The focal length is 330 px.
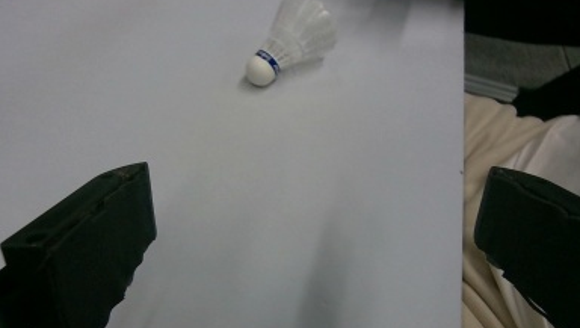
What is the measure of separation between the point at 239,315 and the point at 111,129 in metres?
0.171

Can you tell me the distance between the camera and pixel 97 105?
263mm

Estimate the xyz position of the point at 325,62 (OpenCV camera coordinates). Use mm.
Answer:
(34, -98, 318)

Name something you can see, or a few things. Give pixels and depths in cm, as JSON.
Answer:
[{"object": "shuttlecock", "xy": [289, 35], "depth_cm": 27.4}]

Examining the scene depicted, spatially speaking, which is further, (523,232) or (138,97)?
(138,97)

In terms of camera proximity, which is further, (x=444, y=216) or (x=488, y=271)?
(x=488, y=271)

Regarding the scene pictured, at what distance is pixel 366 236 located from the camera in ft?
0.685

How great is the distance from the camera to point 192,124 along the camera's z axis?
0.257 meters

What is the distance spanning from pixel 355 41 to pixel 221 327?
294 mm

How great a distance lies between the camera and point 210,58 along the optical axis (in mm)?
311

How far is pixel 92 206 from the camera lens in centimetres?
6.7

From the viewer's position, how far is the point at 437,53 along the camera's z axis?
339 mm

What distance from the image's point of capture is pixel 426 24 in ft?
1.226

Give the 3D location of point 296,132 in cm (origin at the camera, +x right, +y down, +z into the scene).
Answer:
(0.5, -2.5, 25.9)

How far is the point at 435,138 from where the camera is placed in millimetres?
265

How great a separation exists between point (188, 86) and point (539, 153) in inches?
12.52

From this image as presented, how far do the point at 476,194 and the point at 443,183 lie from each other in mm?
80

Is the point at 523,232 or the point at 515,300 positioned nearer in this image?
the point at 523,232
